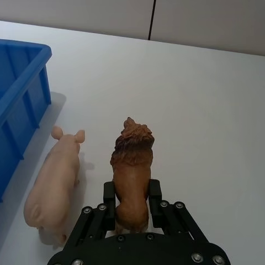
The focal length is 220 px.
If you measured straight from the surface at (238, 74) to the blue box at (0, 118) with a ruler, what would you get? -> 401 mm.
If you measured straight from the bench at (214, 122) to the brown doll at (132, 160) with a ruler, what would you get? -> 184 mm.
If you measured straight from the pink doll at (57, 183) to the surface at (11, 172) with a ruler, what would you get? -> 83 mm.
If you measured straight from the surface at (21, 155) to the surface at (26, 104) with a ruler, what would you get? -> 52 mm.
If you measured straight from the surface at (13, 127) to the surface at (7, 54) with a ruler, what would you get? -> 113 mm.
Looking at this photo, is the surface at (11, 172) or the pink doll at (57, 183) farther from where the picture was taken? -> The surface at (11, 172).
